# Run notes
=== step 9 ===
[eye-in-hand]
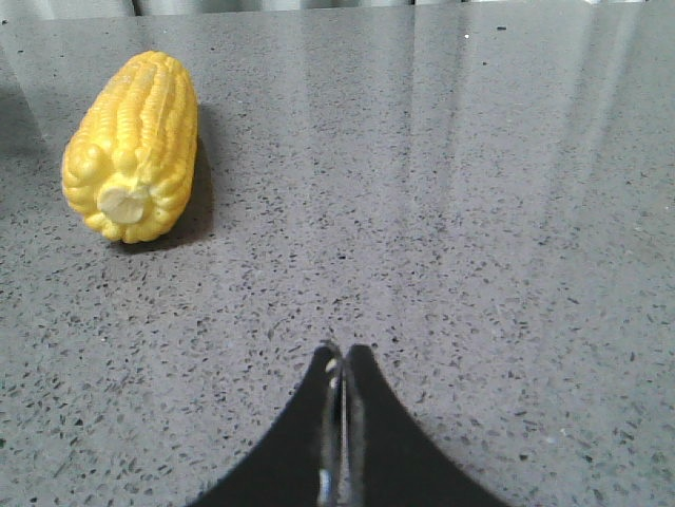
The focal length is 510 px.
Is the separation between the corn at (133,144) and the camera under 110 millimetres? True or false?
false
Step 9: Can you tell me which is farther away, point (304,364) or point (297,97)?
point (297,97)
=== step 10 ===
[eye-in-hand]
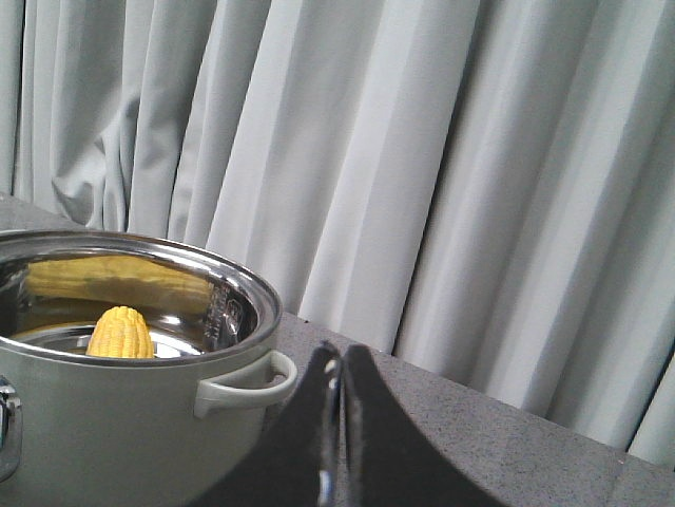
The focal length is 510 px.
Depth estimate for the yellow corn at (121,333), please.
397 millimetres
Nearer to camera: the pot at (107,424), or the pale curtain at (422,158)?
the pot
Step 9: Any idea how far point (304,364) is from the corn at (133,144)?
108 millimetres
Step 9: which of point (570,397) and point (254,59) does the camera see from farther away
point (254,59)
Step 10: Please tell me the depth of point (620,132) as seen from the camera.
576 millimetres
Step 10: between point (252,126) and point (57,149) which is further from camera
point (57,149)
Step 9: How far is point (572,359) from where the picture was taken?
171 millimetres
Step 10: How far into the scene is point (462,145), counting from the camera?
652 millimetres
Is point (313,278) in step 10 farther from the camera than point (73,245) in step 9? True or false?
true
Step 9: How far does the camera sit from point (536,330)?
182 millimetres
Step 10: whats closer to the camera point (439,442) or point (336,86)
point (439,442)
